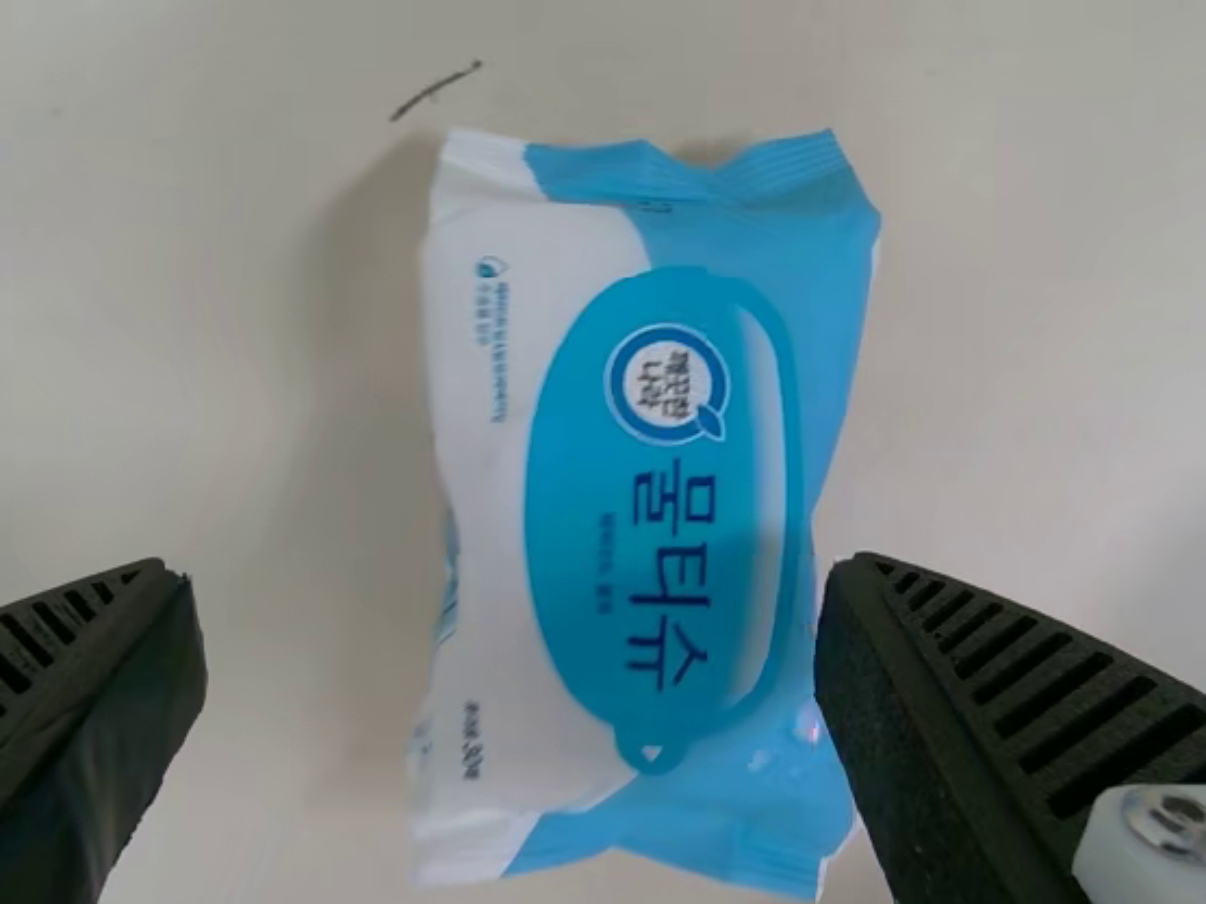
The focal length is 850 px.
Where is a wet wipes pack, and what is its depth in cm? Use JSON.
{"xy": [643, 315], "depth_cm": 14.3}
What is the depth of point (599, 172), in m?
0.163
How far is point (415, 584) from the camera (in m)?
0.189
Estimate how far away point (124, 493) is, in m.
0.183
